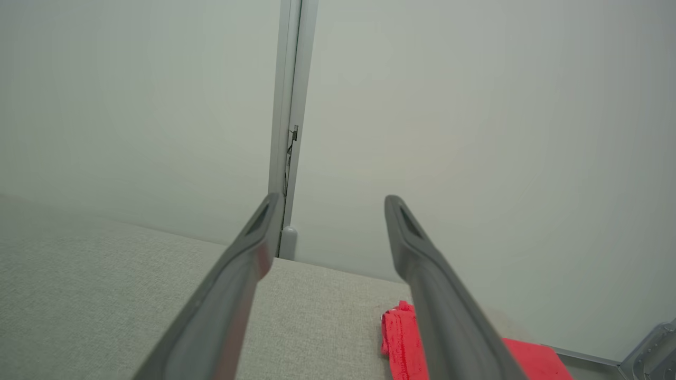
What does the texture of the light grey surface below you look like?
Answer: Finely speckled, like woven fabric
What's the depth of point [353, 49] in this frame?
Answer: 477 millimeters.
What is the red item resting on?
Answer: A light grey, fabric-like surface
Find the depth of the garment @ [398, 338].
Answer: 261 millimeters.
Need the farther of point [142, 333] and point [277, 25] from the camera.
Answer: Point [277, 25].
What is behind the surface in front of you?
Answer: Plain pale wall panels
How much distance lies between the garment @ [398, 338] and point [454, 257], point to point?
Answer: 427 millimeters.
